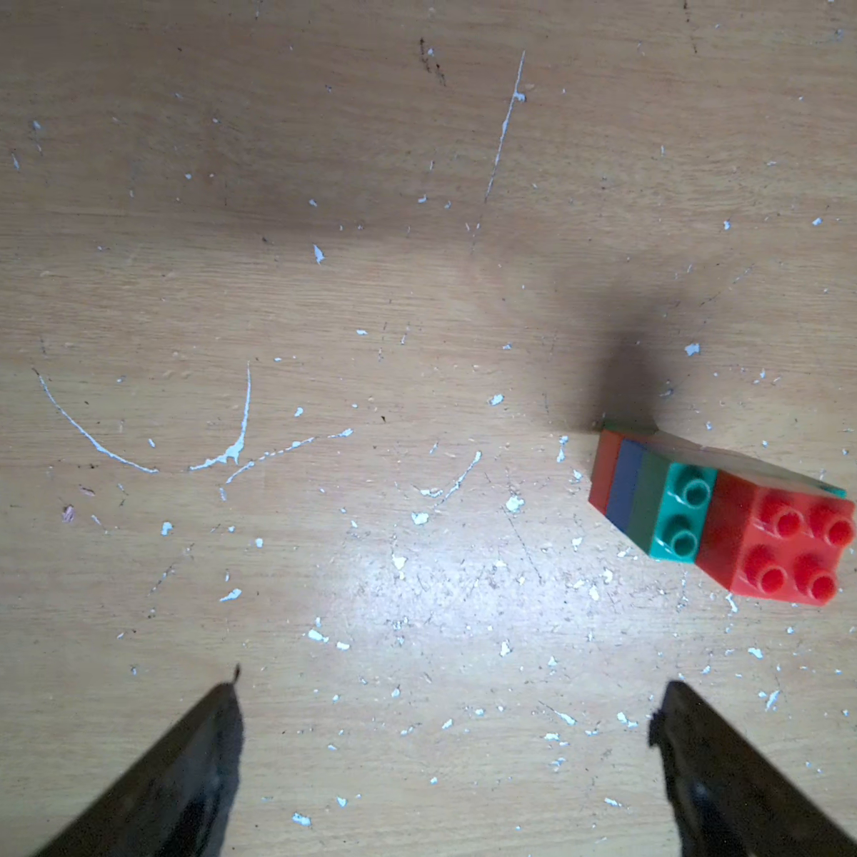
How much approach distance remains between the fingertips and the blue block? Report lengths in centimeters.
9.8 centimeters.
Is the target, the blue block, left or right of where the fingers are?
Right.
